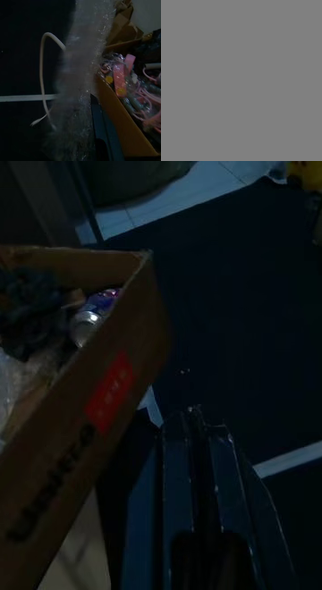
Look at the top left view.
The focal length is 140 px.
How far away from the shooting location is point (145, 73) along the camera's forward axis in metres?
0.585

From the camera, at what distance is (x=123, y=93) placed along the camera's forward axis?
1.696 ft

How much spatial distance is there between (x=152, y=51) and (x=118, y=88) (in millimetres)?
265

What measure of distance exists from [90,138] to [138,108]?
0.465 m

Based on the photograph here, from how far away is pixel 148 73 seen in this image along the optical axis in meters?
0.602

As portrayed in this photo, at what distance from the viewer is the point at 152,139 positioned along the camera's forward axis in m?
0.471

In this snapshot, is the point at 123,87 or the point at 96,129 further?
the point at 123,87

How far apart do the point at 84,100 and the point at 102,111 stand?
13 mm

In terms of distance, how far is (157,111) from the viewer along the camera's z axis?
0.492 meters

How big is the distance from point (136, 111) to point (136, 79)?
0.430 feet

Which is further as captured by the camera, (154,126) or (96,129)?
(154,126)

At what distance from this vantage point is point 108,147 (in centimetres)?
7.0

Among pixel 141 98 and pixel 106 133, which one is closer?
pixel 106 133

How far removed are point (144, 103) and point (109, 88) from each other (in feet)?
0.441

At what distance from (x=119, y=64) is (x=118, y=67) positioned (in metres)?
0.019

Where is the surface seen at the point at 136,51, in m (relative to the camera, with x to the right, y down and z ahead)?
(0.279, -0.146, 0.688)

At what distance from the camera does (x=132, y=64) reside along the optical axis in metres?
0.560

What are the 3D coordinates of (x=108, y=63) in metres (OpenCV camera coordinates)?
(0.113, -0.069, 0.559)

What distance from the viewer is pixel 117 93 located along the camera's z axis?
526 millimetres

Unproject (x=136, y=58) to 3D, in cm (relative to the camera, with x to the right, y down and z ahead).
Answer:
(27.0, -10.4, 66.6)

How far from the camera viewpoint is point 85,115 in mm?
81
